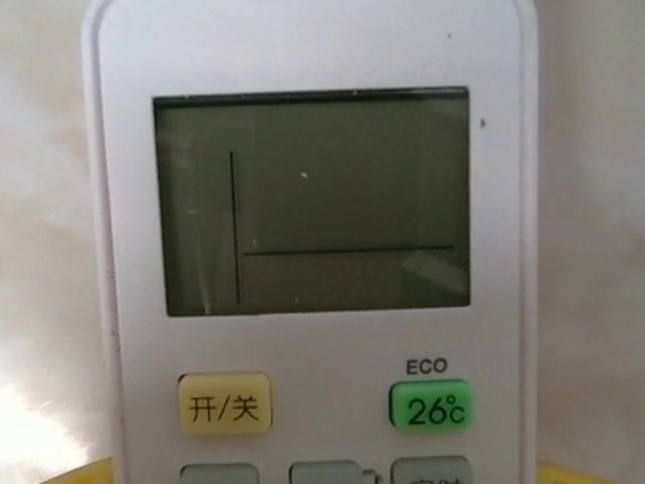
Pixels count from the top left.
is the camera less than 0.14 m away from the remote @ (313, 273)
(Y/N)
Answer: Y
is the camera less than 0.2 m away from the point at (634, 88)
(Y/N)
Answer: Y
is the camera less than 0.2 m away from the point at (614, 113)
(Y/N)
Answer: Y
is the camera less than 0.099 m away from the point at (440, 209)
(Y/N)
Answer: Y
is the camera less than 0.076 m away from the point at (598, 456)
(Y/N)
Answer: N
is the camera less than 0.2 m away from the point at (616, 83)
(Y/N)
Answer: Y
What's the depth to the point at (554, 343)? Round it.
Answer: about 0.10 m
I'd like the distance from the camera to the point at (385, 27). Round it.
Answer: about 0.07 m
